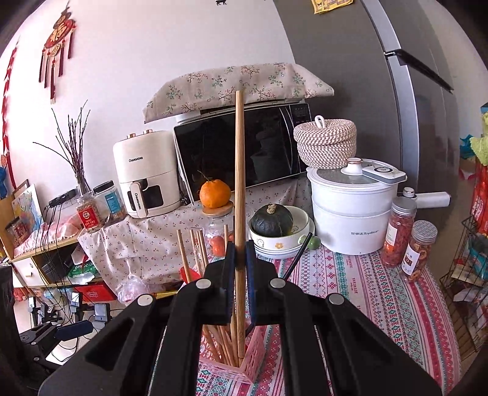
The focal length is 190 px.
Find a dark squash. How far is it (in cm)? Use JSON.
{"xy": [271, 220], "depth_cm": 42.3}
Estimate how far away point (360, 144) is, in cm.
57.2
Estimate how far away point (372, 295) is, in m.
0.259
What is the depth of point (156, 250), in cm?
61.3
